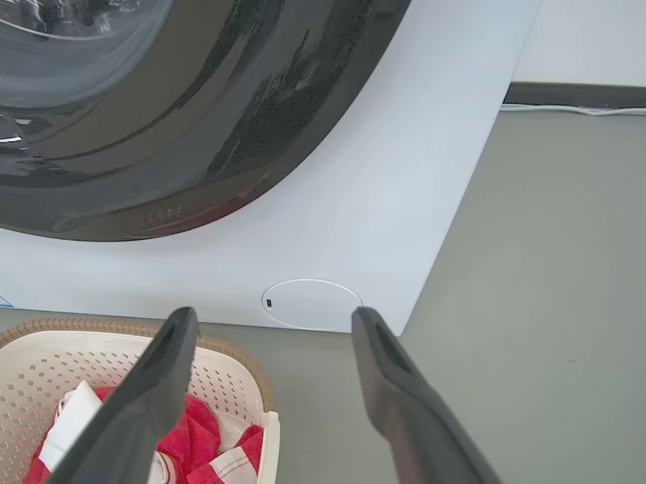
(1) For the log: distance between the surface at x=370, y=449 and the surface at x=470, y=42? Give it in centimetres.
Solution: 39.8cm
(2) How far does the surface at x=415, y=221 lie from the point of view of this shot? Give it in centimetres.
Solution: 31.0cm
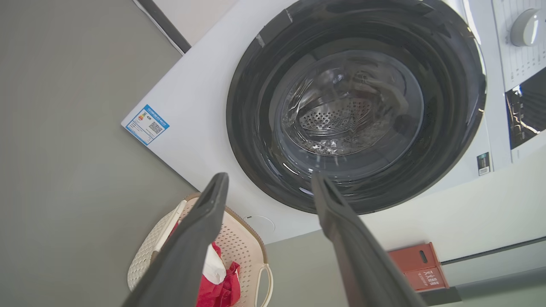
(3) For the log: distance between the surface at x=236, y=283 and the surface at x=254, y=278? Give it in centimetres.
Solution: 5.8cm
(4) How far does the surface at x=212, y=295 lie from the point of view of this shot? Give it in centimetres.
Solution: 43.1cm
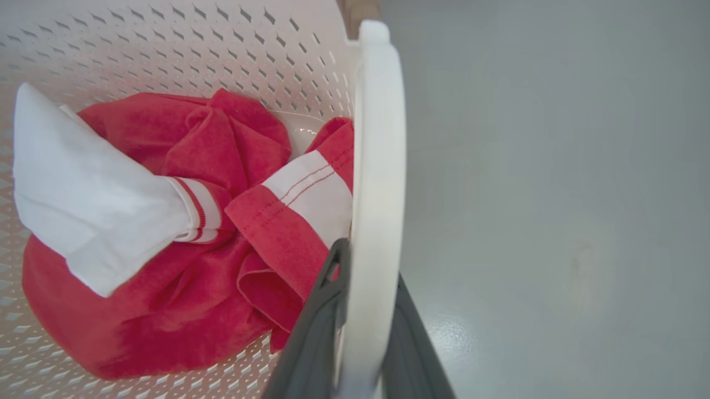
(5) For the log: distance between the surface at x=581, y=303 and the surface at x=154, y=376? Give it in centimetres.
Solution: 29.9cm
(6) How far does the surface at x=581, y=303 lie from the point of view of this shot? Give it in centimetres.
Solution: 20.5cm
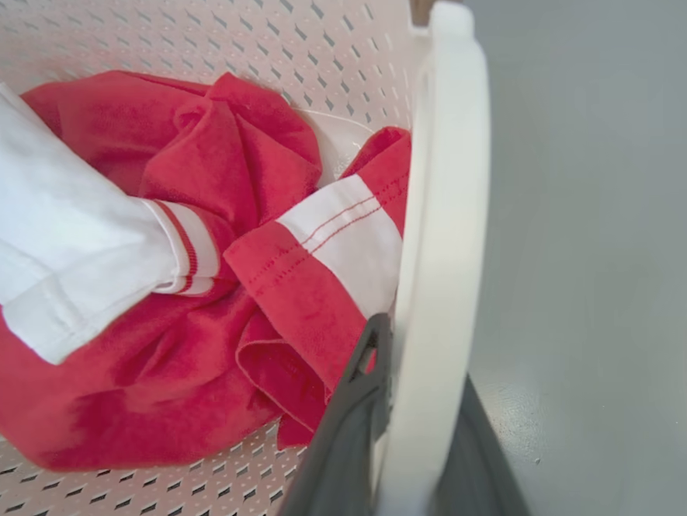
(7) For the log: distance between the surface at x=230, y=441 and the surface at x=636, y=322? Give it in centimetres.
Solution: 21.5cm
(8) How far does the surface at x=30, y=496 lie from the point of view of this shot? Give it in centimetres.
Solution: 16.7cm
